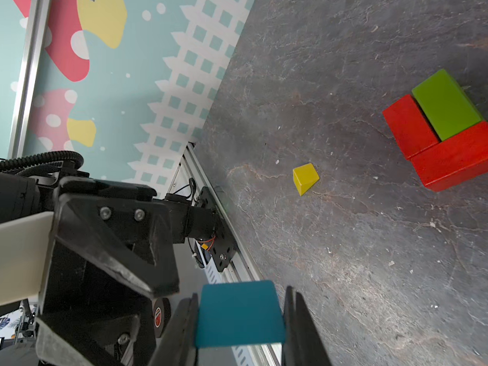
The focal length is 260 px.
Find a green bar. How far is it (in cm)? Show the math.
Pixel: (452, 114)
Edge pixels: (428, 78), (463, 130)
Apparent size = sqrt((463 - 428)^2 + (130 - 78)^2) = 63 px
Real size: about 5.8 cm
Depth = focal length * real size / apparent size = 260 * 5.8 / 63 = 23.9 cm
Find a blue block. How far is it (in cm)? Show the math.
Pixel: (240, 318)
Edge pixels: (236, 283), (240, 345)
Apparent size = sqrt((240 - 236)^2 + (345 - 283)^2) = 62 px
Real size: about 2.1 cm
Depth = focal length * real size / apparent size = 260 * 2.1 / 62 = 8.8 cm
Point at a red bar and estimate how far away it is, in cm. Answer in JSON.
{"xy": [473, 153], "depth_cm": 21.4}
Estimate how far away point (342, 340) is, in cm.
30.1
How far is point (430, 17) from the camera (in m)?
0.291
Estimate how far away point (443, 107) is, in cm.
23.9
